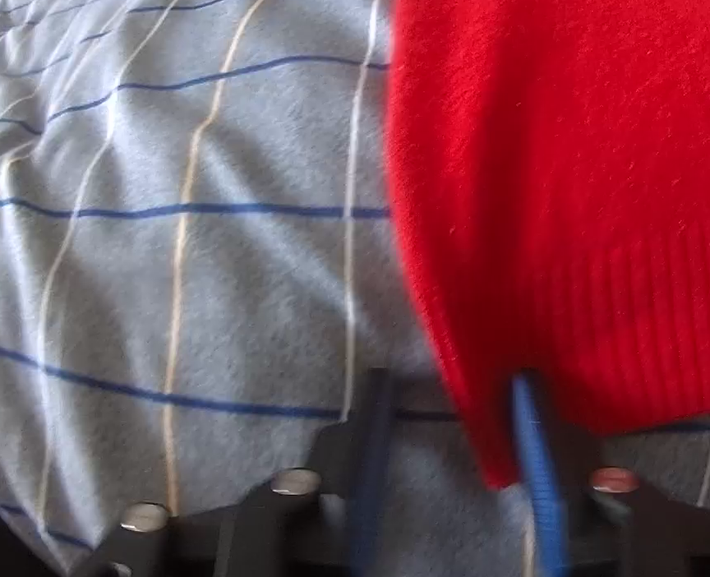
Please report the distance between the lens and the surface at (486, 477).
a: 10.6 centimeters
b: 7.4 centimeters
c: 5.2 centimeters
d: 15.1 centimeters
a
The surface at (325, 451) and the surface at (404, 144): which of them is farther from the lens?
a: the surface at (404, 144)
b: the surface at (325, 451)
a
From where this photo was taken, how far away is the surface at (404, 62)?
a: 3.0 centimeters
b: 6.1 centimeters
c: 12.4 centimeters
c
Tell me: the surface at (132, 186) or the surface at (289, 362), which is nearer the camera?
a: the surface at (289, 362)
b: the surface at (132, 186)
a
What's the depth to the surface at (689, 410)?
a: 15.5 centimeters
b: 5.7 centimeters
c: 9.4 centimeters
c
